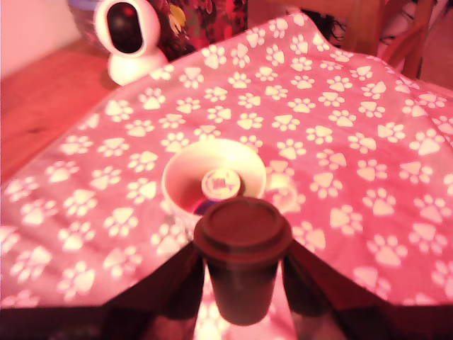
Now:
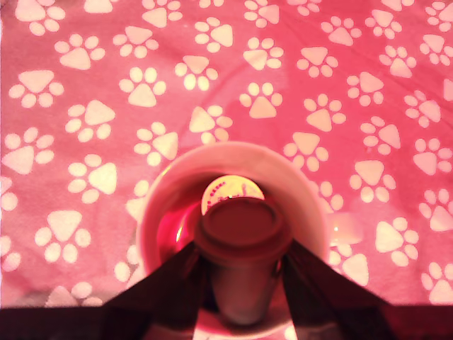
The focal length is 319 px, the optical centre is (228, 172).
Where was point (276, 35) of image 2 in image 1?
[258, 111]
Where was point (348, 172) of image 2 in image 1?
[309, 181]
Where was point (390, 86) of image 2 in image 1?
[337, 131]
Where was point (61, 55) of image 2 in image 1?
[128, 130]
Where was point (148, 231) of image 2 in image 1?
[168, 179]
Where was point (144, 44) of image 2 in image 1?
[177, 121]
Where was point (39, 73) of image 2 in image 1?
[116, 139]
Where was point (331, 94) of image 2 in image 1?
[295, 139]
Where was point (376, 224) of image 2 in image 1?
[329, 210]
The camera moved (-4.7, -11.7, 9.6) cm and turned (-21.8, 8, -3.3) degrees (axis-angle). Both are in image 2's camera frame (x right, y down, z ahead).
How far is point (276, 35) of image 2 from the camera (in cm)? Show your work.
Match in image 1: (258, 111)
Lens distortion: small
With the camera's turn undone = (258, 111) rotated by (21.8, -8, 3.3) degrees = (222, -31)
Disparity in y = -31 − 35 = -66 px
Pixels from centre = -31 − 172 = -203 px
Depth = (focal length × move down − pixels from centre × move ahead) / disparity = (319 × (-11.7) − (-203) × 9.6) / (-66) = (-3732.3 − (-1948.8)) / (-66) = -1783.5 / (-66) = 27.0 cm
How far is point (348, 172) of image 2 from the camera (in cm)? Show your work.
Match in image 1: (309, 181)
Lens distortion: small
With the camera's turn undone = (309, 181) rotated by (21.8, -8, 3.3) degrees = (269, 60)
Disparity in y = 60 − 172 = -112 px
Pixels from centre = 60 − 172 = -112 px
Depth = (focal length × move down − pixels from centre × move ahead) / disparity = (319 × (-11.7) − (-112) × 9.6) / (-112) = (-3732.3 − (-1075.2)) / (-112) = -2657.1 / (-112) = 23.7 cm
